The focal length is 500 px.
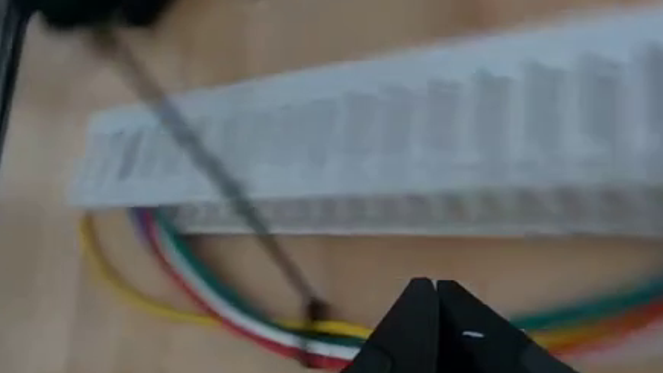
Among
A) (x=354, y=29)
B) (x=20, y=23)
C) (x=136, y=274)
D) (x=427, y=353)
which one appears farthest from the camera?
(x=20, y=23)

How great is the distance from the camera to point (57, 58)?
1.313 ft

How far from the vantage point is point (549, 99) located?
0.434 feet

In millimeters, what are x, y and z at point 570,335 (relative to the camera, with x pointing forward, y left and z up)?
(149, -76, -48)

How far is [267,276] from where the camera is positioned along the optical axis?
226mm

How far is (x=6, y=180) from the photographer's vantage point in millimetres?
387

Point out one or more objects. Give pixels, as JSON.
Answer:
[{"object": "cables", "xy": [241, 312]}]

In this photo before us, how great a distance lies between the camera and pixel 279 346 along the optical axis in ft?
0.688

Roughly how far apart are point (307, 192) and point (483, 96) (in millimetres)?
66

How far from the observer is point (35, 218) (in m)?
0.349

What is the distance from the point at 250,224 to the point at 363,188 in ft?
0.292

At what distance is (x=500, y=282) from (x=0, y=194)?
37.2 centimetres

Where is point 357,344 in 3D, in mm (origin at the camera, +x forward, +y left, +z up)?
(188, -10, -61)

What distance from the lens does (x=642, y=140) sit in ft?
0.376

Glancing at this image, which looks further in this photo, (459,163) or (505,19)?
(505,19)

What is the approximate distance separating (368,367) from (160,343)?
0.699ft

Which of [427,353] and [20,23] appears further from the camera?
[20,23]

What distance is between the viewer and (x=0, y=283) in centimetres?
34.9
